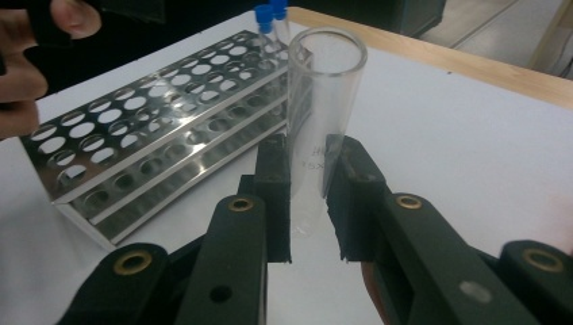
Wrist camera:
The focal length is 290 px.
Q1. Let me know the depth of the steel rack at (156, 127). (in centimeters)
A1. about 23.0 centimeters

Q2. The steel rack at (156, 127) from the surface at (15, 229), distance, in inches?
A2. about 6.8 inches

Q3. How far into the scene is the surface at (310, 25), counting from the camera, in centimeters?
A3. about 53.8 centimeters

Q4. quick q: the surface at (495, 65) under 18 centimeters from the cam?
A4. no

